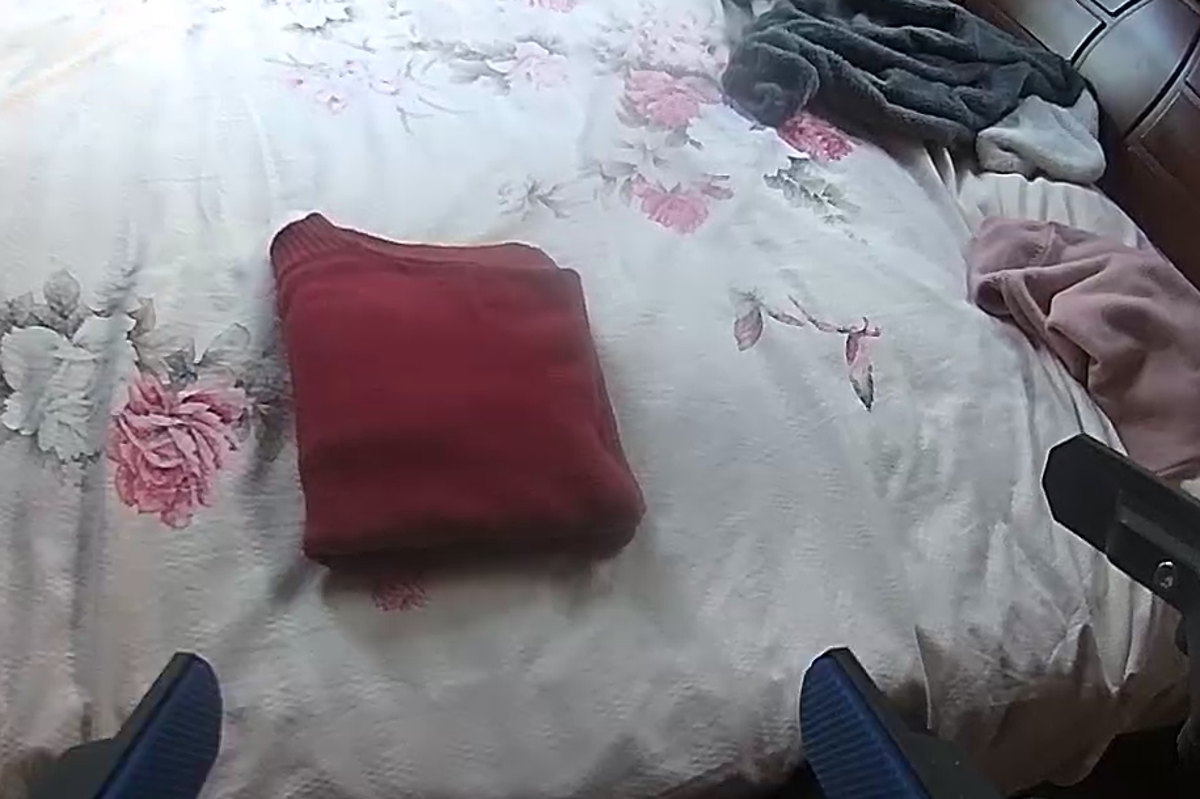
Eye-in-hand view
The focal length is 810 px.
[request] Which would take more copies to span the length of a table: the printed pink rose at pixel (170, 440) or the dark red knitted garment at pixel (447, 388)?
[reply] the printed pink rose
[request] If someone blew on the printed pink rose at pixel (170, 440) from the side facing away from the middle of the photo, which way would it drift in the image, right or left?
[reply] right
